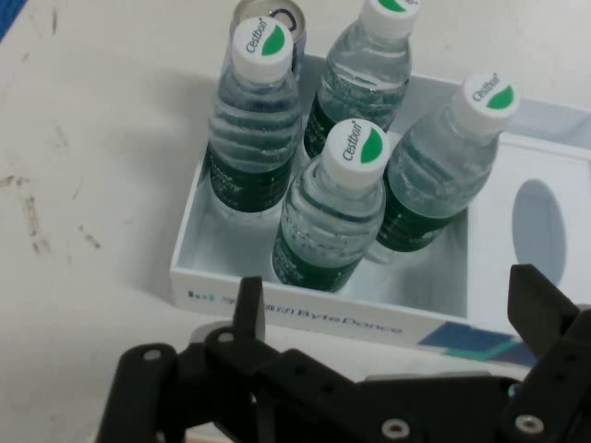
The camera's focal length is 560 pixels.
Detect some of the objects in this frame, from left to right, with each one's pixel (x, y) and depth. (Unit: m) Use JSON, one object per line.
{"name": "clear plastic water bottle", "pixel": [255, 124], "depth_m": 0.324}
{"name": "clear plastic water bottle", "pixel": [332, 211], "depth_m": 0.295}
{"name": "clear plastic water bottle", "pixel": [366, 76], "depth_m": 0.349}
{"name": "clear plastic water bottle", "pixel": [440, 164], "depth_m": 0.326}
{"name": "white cardboard box", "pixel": [449, 296], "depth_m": 0.393}

